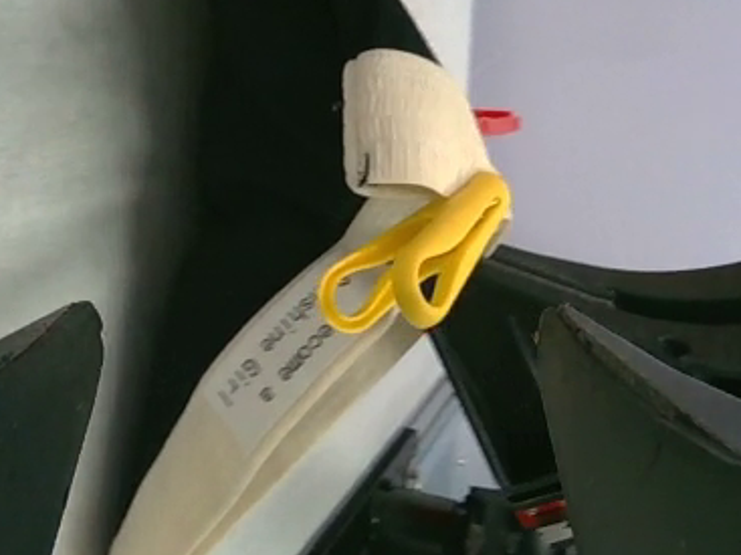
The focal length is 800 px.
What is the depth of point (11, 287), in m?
0.231
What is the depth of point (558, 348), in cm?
13.6
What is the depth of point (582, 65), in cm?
73.1
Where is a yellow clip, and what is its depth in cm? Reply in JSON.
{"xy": [441, 241], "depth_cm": 18.6}
